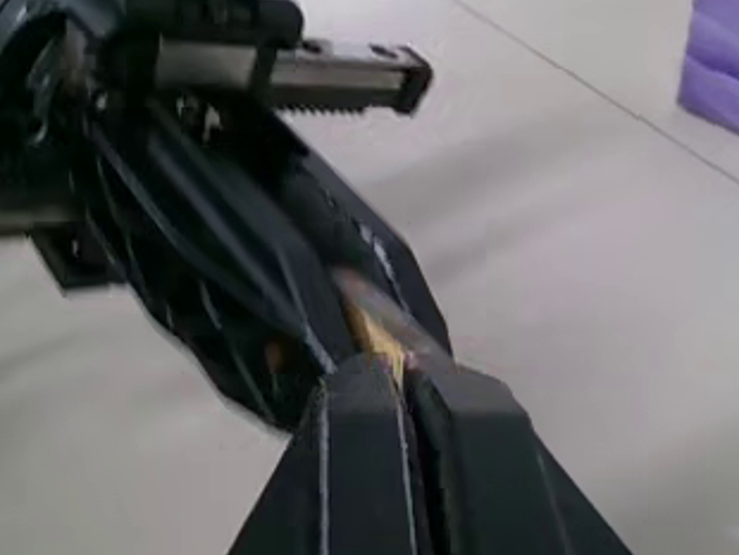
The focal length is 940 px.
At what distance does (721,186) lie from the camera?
0.311m

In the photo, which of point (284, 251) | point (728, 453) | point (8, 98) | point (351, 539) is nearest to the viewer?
point (351, 539)

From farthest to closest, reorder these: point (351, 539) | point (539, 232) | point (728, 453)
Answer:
1. point (539, 232)
2. point (728, 453)
3. point (351, 539)

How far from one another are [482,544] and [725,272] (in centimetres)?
23.7

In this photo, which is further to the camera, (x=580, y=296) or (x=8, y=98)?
(x=580, y=296)

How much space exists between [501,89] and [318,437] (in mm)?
313

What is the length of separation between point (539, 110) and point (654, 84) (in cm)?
4.3

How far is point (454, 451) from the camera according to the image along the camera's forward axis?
7.3cm

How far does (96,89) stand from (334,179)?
0.040 metres

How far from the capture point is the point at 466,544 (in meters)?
0.065

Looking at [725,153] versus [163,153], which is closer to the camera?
[163,153]

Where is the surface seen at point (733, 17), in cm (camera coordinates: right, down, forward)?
(11.9, -8.5, 32.0)

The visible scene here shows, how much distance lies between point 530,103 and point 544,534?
0.308 metres

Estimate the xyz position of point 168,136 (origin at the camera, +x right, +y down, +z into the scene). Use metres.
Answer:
(-0.030, -0.021, 0.142)

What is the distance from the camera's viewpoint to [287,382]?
0.393ft

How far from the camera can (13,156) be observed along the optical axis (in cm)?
15.6

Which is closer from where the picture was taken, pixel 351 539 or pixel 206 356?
pixel 351 539

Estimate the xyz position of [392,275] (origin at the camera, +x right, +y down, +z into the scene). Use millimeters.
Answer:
(3, 0, 130)

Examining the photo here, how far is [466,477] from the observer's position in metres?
0.070

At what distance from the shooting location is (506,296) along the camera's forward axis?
286mm

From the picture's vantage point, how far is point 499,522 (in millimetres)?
67

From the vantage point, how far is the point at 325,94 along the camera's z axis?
0.578 feet

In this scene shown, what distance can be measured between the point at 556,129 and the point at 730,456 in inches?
5.96
